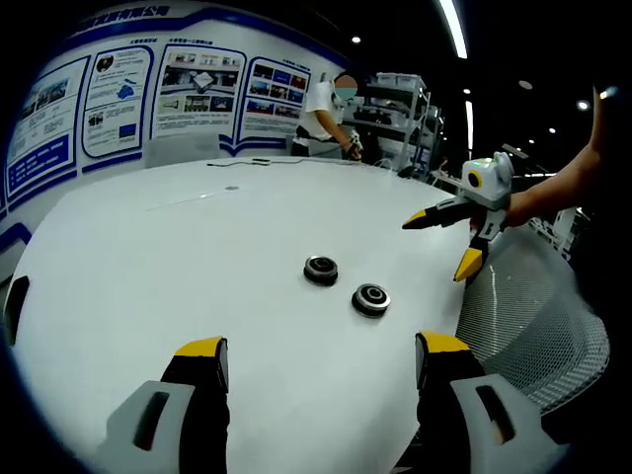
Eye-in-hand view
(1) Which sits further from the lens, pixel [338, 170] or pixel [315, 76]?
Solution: Pixel [315, 76].
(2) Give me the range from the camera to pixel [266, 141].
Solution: 93 inches.
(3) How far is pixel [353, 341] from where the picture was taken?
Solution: 7 inches.
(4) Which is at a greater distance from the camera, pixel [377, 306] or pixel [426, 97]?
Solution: Pixel [426, 97].
